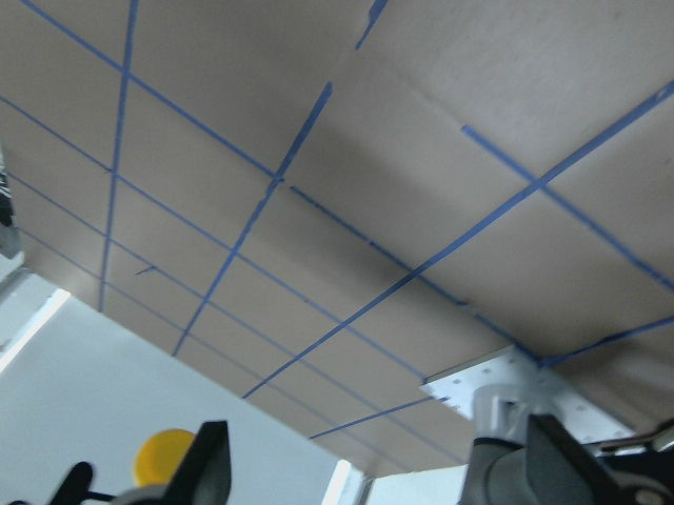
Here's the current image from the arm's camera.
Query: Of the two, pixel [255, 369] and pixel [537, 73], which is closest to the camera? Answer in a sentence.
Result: Between pixel [255, 369] and pixel [537, 73], the lens is nearest to pixel [537, 73].
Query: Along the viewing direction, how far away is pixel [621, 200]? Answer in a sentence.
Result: The range from the camera to pixel [621, 200] is 498mm.
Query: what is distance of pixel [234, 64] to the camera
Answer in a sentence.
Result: Measured from the camera, pixel [234, 64] is 563mm away.
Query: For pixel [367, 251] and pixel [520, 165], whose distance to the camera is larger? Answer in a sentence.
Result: Of pixel [367, 251] and pixel [520, 165], the one with the larger depth is pixel [367, 251].
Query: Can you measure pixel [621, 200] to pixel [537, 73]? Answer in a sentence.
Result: A string stretched from pixel [621, 200] to pixel [537, 73] would measure 167mm.
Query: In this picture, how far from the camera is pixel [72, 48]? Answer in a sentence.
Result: Pixel [72, 48] lies at roughly 648mm from the camera.
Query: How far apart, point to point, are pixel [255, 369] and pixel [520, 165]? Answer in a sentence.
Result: The estimated distance from pixel [520, 165] to pixel [255, 369] is 939mm.
